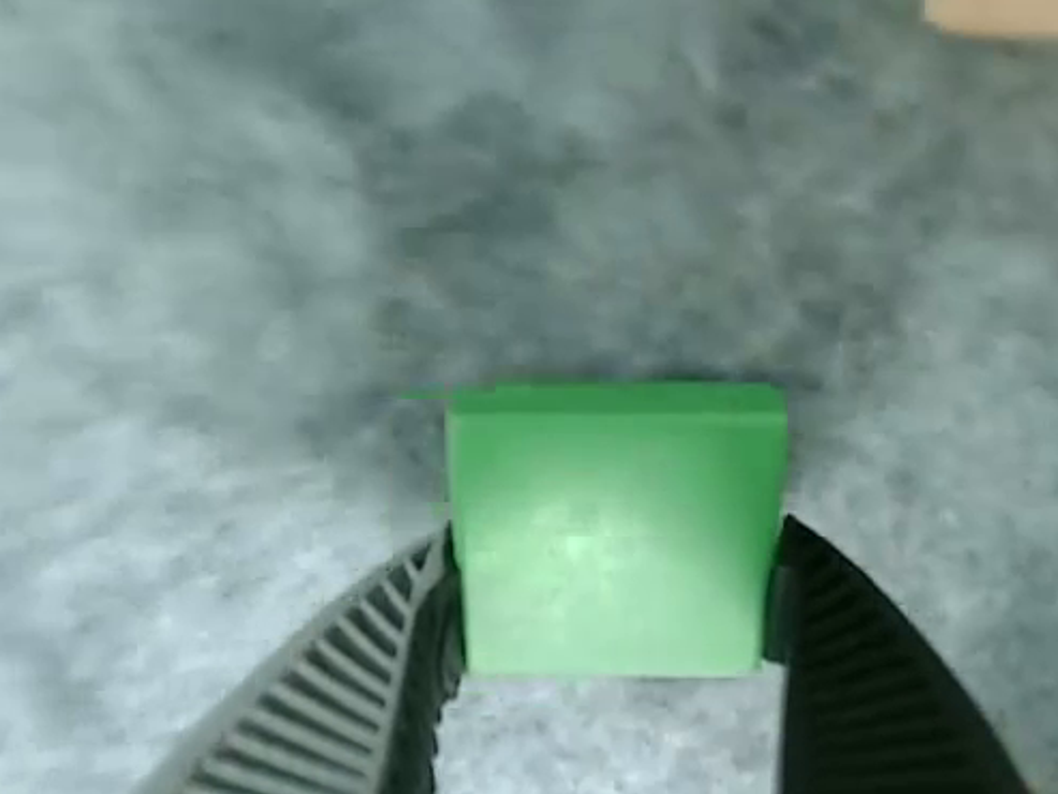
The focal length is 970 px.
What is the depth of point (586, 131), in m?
0.100
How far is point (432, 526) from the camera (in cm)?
12.3
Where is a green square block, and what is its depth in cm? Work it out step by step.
Pixel: (614, 507)
Opposite edges: (453, 528), (777, 528)
Apparent span = 777 - 453 = 324 px
Real span: about 3.8 cm
Distance = focal length * real span / apparent span = 970 * 3.8 / 324 = 11.4 cm
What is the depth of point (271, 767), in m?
0.086
